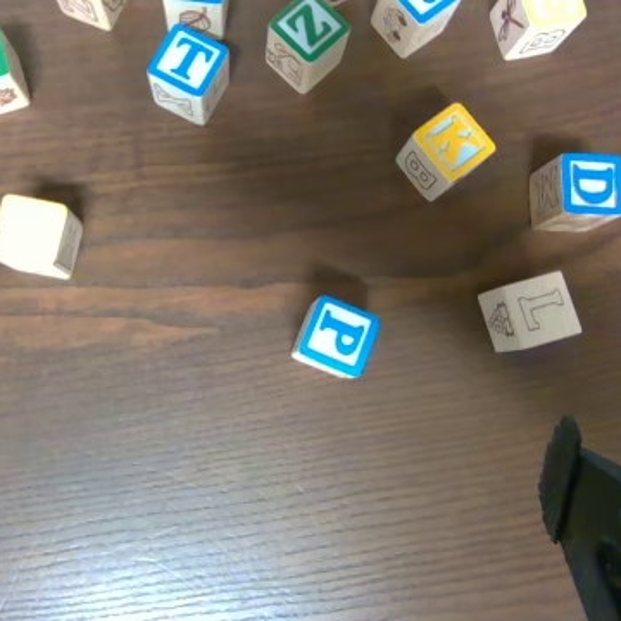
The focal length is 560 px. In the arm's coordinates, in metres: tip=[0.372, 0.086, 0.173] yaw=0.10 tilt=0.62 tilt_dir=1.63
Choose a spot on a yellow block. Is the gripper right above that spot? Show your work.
Yellow block: at (454, 140)
Where the gripper would land: (241, 450)
Gap right in the image ~ 0.099 m
Gap up in the image ~ 0.147 m
Image right, in the arm's axes = (cos(yaw), sin(yaw)) = (cos(0.10), sin(0.10)) = (0.995, 0.100)
Image up, in the arm's axes = (-sin(yaw), cos(yaw)) = (-0.100, 0.995)
Move = gap right * image right + gap up * image up = 0.099 * (0.995, 0.100) + 0.147 * (-0.100, 0.995) = (0.084, 0.156) m
Goal = tip + move = (0.372, 0.086) + (0.084, 0.156) = (0.456, 0.242) m
Distance to move = sqrt(0.084**2 + 0.156**2) = 0.177 m
Lined up (within 0.02 m)? 0.177 >= 0.02, so no
